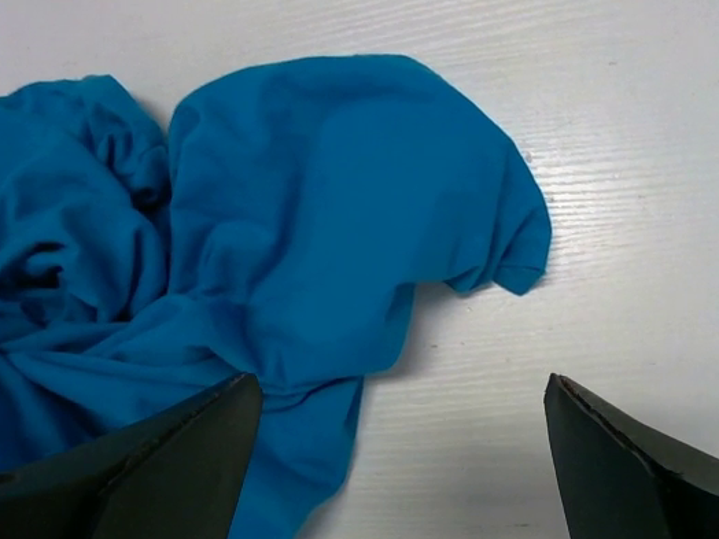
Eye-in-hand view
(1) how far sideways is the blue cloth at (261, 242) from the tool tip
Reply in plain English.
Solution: To line the gripper up with the blue cloth at (261, 242), it needs to move 2.9 in left.
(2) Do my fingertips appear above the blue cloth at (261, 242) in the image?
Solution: No.
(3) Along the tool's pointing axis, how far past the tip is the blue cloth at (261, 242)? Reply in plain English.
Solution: Projected onto the approach axis, the distance from the fingertips to the blue cloth at (261, 242) comes to 4.4 in.
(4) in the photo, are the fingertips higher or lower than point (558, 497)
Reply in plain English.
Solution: The fingertips are higher in the photo.
